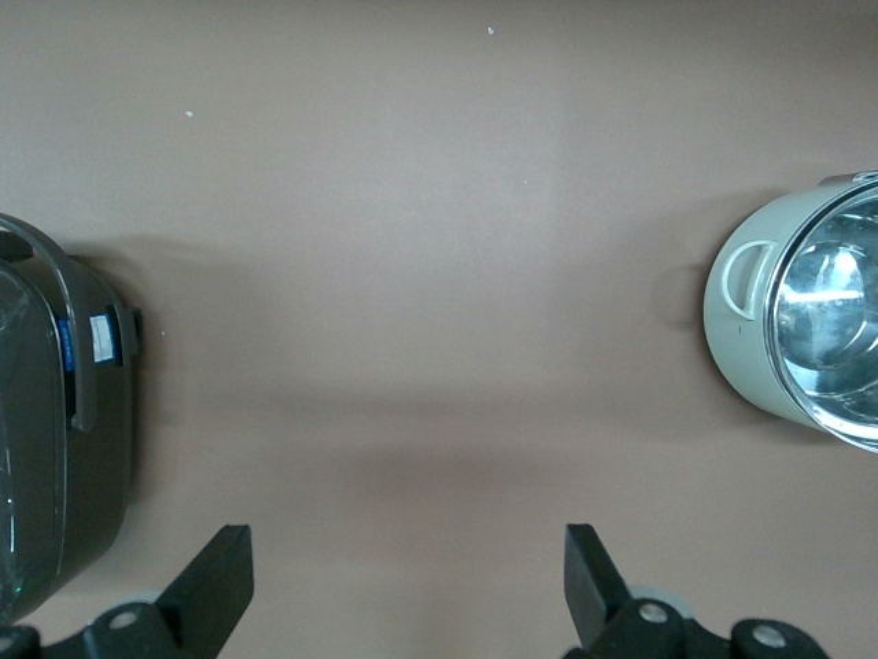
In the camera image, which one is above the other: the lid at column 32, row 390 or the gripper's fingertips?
the lid at column 32, row 390
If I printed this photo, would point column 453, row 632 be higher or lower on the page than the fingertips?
lower
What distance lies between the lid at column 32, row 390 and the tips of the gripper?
0.440 meters
